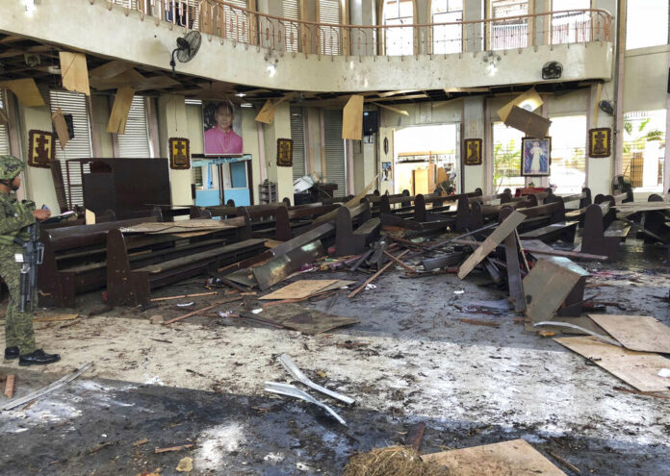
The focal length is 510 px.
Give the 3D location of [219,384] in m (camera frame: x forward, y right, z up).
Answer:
(3.71, -0.84, -1.07)

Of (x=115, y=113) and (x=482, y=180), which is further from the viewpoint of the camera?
(x=482, y=180)

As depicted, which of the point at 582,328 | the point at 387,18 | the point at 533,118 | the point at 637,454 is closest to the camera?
the point at 637,454

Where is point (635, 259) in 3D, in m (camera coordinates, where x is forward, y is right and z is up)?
(8.19, 4.88, -0.34)

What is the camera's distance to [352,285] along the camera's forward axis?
688cm

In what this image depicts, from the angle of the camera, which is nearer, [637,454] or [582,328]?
[637,454]

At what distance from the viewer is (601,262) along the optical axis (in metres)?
7.96

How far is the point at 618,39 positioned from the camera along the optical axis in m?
14.6

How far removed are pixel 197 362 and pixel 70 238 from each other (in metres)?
3.03

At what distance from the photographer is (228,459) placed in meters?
2.72

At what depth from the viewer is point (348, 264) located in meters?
8.10

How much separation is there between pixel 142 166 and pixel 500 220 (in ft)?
21.6

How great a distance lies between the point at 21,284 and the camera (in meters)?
4.12

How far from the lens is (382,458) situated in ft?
7.89

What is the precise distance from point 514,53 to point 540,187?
14.3 feet

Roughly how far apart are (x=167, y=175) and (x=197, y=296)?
4.49 meters

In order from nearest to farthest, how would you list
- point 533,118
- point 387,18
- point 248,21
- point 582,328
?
point 582,328
point 533,118
point 248,21
point 387,18

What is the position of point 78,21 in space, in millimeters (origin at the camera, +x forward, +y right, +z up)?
(8773, -4456, 3762)

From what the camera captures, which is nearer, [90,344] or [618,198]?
[90,344]

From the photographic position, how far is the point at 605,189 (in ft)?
49.8

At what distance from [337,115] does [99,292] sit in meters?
12.6

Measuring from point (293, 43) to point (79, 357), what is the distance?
1273 cm

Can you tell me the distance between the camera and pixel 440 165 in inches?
873
